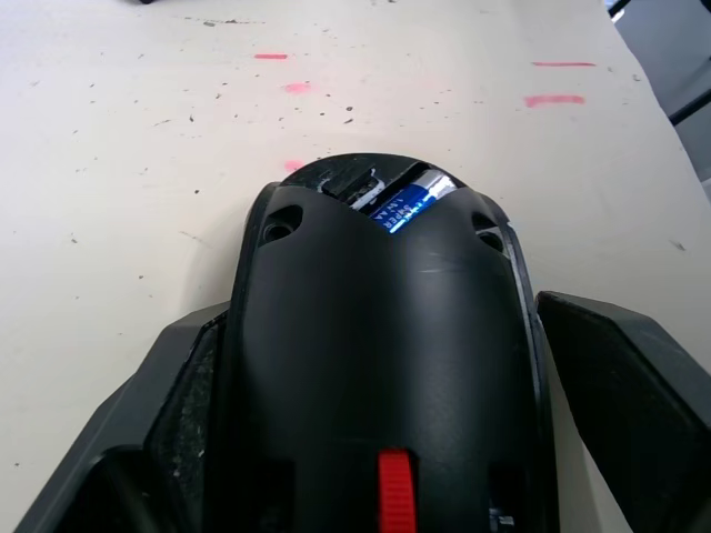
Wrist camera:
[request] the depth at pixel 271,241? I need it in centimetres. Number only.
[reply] 9.0
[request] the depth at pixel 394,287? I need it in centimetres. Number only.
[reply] 8.2
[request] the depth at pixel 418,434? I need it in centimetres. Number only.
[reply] 6.9
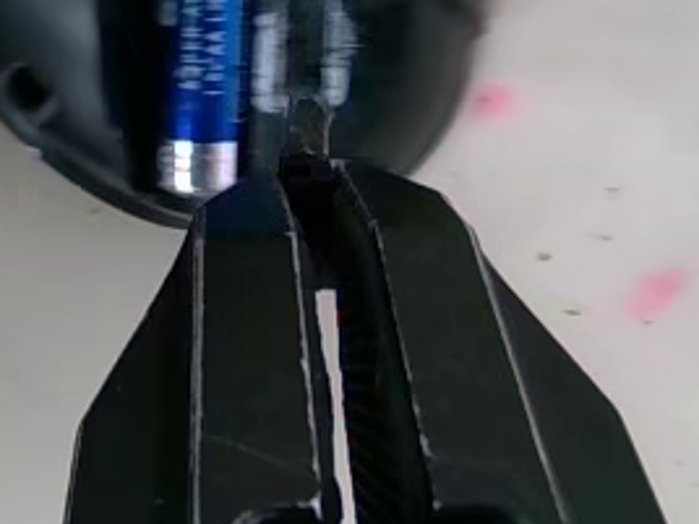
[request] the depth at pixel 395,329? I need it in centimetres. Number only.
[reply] 7.0
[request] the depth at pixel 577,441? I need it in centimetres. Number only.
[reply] 6.8
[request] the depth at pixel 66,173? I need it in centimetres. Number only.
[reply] 13.6
